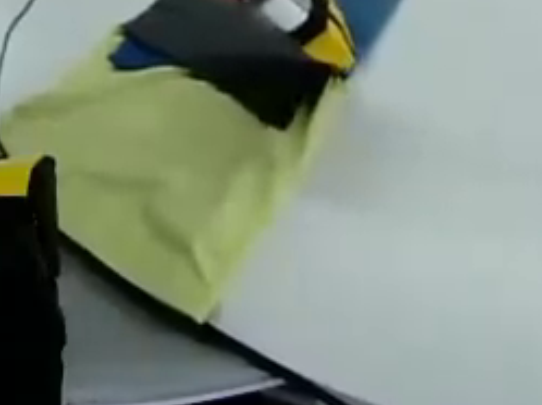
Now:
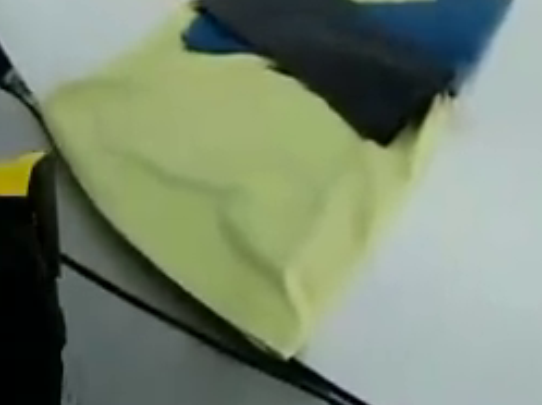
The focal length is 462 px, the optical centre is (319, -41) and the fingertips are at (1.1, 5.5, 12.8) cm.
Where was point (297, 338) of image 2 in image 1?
[208, 303]
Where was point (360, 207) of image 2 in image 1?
[262, 187]
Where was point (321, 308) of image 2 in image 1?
[228, 273]
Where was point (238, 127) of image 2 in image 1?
[158, 129]
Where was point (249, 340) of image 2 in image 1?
[166, 308]
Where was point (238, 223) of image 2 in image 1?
[158, 211]
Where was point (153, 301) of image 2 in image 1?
[88, 285]
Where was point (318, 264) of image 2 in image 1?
[226, 239]
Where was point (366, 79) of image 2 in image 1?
[271, 76]
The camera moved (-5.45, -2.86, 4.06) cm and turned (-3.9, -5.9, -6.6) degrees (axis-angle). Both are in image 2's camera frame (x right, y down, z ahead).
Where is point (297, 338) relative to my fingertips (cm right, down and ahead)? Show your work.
Match in image 1: (208, 303)
Lens distortion: too large to triangulate
Depth by eye ≈ 19.7 cm
Right of the camera ≈ -1.3 cm
Down from the camera ≈ 21.6 cm
Offset = (right, down, depth) - fingertips = (-1.3, 21.6, 19.7) - (1.1, 5.5, 12.8) = (-2.4, 16.1, 6.9) cm
Between the fingers? no
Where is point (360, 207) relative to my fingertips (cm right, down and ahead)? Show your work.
Match in image 1: (262, 187)
Lens distortion: too large to triangulate
Depth by eye ≈ 27.8 cm
Right of the camera ≈ 2.7 cm
Down from the camera ≈ 16.7 cm
Offset = (right, down, depth) - fingertips = (2.7, 16.7, 27.8) - (1.1, 5.5, 12.8) = (1.6, 11.2, 15.0) cm
Between the fingers? no
